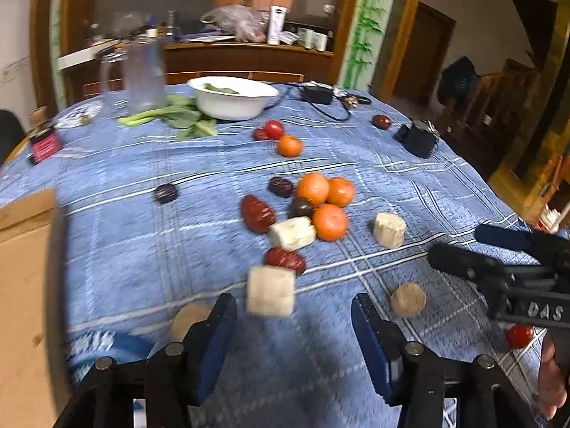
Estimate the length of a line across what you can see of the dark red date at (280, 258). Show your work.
True size ≈ 3.2 cm
Opposite edges: (265, 253), (305, 267)
Apparent size = sqrt((305 - 265)^2 + (267 - 253)^2) = 42 px
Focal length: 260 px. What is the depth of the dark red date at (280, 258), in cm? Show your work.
Depth = focal length * true size / apparent size = 260 * 3.2 / 42 = 19.8 cm
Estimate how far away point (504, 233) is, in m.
0.170
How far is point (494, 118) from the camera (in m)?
2.211
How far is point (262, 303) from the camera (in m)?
0.154
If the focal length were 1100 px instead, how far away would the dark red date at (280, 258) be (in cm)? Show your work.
Depth = focal length * true size / apparent size = 1100 * 3.2 / 42 = 83.8 cm
